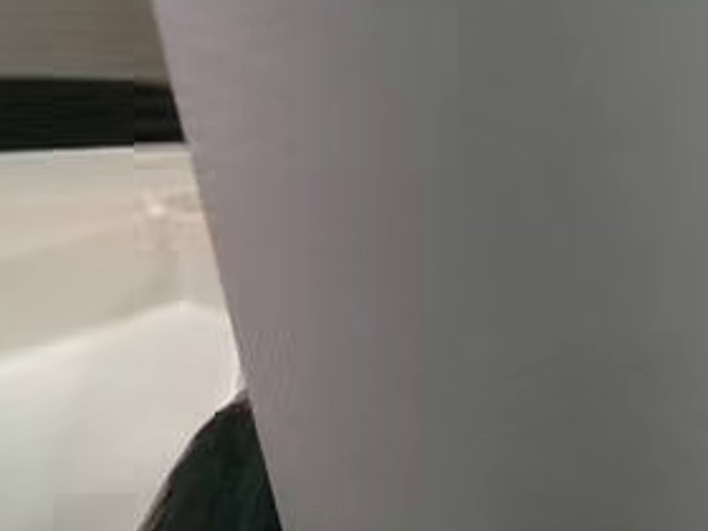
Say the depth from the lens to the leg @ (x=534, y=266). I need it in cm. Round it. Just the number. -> 5
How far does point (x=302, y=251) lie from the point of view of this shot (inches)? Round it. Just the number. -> 2
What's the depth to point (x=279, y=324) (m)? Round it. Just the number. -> 0.06
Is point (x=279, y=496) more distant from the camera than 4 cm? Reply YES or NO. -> YES
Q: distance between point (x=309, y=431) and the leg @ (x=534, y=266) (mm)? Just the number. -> 16
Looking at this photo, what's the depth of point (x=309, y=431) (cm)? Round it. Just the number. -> 6
